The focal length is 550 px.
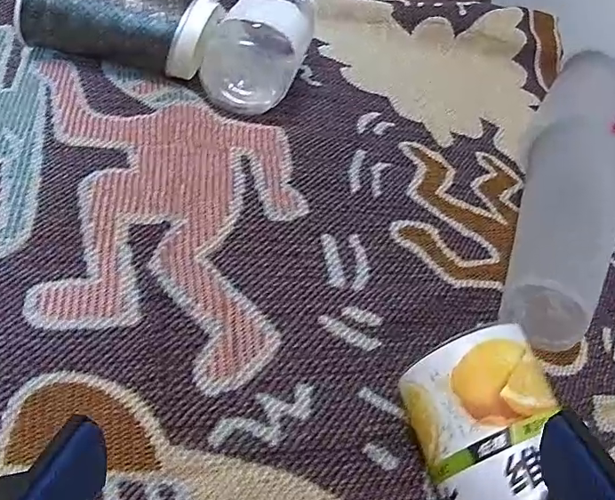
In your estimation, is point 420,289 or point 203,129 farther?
point 203,129

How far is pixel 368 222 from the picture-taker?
337mm

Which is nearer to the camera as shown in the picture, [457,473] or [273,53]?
[457,473]

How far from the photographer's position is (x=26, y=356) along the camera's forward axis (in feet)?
0.733

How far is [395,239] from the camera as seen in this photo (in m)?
0.333

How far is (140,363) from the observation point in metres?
0.236

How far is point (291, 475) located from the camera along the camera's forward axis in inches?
8.69

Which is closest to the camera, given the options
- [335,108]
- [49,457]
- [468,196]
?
[49,457]

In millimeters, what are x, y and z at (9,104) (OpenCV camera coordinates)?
(-204, -100, 326)

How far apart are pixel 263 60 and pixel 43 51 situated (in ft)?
0.597

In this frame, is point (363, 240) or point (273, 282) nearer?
point (273, 282)

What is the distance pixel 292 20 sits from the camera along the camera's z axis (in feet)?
1.184

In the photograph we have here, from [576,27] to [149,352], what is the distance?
142.8 centimetres

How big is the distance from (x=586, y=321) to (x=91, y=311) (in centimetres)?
25.7

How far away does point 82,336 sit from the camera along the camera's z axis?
237mm

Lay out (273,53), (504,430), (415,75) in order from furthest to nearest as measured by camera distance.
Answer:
(415,75) > (273,53) > (504,430)

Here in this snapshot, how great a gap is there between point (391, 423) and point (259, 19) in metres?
0.269

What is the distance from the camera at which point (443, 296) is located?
308 mm

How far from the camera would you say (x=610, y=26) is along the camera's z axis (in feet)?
3.710

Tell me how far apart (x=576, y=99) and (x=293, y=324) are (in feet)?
1.031

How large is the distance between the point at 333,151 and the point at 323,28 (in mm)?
192

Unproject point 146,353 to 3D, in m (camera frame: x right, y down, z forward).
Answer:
(-0.074, 0.047, 0.240)

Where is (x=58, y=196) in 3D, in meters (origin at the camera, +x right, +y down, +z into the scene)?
(-0.142, -0.031, 0.288)
